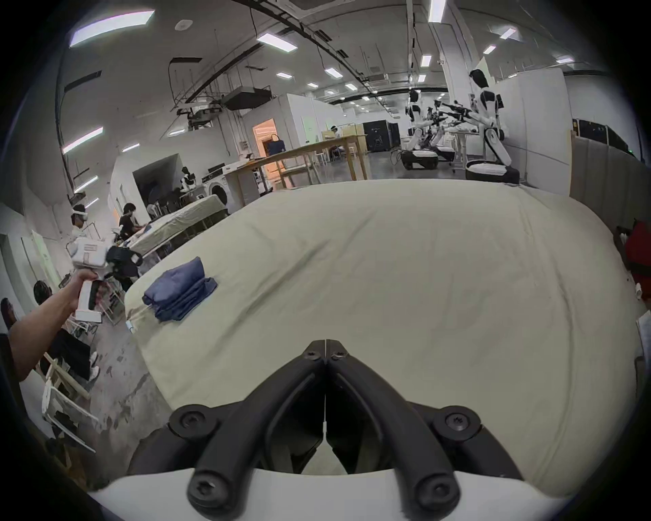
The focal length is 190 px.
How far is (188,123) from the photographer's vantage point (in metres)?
4.79

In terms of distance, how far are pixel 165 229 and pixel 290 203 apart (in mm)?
1298

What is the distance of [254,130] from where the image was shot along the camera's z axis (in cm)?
626.1

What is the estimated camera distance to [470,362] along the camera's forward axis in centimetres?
16.0

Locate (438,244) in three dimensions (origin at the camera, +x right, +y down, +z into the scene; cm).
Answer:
(23.7, -3.5, 36.0)

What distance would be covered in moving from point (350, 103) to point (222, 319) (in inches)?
349.55

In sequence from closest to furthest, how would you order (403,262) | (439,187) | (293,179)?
(403,262) → (439,187) → (293,179)

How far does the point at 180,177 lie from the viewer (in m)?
5.15

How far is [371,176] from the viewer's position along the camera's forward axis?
342.3 centimetres

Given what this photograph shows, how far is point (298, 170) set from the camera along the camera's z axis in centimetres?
290.7

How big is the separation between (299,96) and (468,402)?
8.41 metres

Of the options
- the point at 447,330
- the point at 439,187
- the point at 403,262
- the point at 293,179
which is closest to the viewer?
the point at 447,330

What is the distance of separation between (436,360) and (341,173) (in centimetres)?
473.4

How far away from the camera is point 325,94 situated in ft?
19.64

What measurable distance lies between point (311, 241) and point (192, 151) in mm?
7979

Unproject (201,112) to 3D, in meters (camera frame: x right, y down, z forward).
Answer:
(-4.521, -5.387, 4.633)

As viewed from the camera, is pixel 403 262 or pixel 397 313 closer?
pixel 397 313

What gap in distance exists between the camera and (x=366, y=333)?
0.777ft

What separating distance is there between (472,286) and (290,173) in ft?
10.60

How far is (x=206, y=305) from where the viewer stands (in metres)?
0.36

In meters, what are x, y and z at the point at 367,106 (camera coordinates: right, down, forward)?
(1.683, -6.204, 6.012)

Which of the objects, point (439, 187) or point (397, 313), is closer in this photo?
point (397, 313)

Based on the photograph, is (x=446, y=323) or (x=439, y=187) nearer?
(x=446, y=323)
